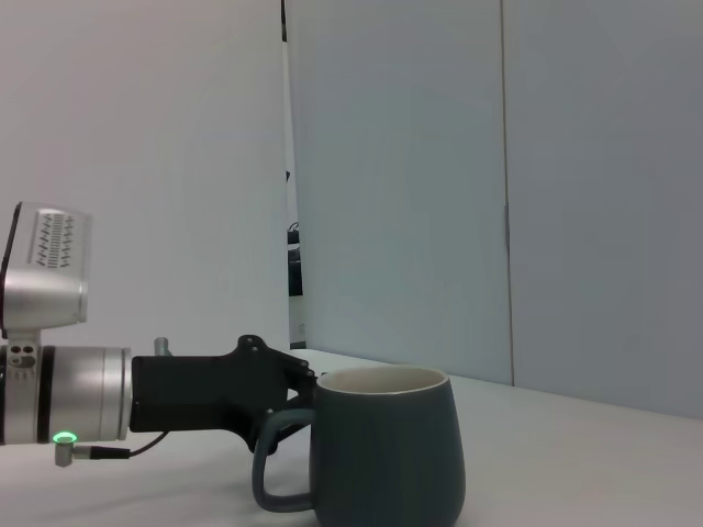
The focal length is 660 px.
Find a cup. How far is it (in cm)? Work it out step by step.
Location: (385, 455)
Edge pixels: (256, 445), (461, 445)
Size in the image = 461 - 256 = 205 px
Real size ≈ 11.9 cm
Distance from the camera = focal length · real size / size in the image = 660 · 11.9 / 205 = 38.3 cm
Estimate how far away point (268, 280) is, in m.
0.98
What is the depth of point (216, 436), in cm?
58.6
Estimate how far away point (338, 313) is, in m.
0.96
